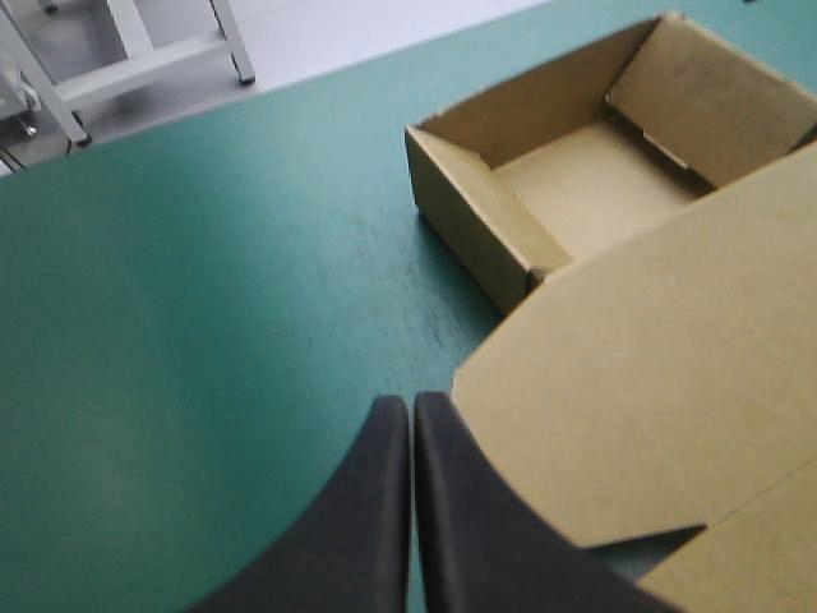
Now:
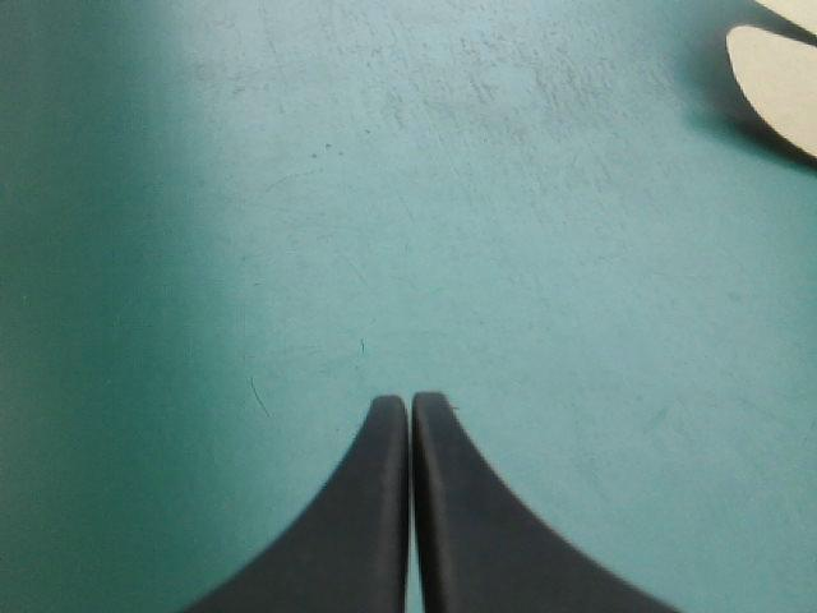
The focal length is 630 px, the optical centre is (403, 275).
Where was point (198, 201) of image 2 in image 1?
[309, 466]
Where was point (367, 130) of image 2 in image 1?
[419, 360]
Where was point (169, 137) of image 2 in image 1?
[275, 407]
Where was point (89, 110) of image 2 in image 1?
[213, 395]
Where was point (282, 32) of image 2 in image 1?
[335, 270]
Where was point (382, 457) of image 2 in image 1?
on the gripper
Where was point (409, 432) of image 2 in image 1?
on the gripper
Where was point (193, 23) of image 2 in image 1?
[267, 281]
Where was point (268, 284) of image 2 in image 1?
hidden
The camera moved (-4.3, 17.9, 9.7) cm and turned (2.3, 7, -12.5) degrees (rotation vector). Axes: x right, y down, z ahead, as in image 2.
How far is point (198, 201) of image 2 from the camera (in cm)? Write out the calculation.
Same point in image 1: (309, 466)
Lens distortion: small
Corrected for the turn = (309, 466) rotated by (-2.3, -7, 12.5) degrees = (183, 465)
Disparity in y = 465 - 201 = 264 px
Pixels from centre = 465 - 275 = 190 px
Depth = (focal length * move down - pixels from centre * move ahead) / disparity = (630 * 17.9 - 190 * 9.7) / 264 = (11277 - 1843) / 264 = 9434 / 264 = 35.7 cm
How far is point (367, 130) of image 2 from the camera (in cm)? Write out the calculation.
Same point in image 1: (419, 360)
Lens distortion: small
Corrected for the turn = (419, 360) rotated by (-2.3, -7, 12.5) degrees = (320, 379)
Disparity in y = 379 - 130 = 249 px
Pixels from centre = 379 - 275 = 104 px
Depth = (focal length * move down - pixels from centre * move ahead) / disparity = (630 * 17.9 - 104 * 9.7) / 249 = (11277 - 1008.8) / 249 = 10268.2 / 249 = 41.2 cm
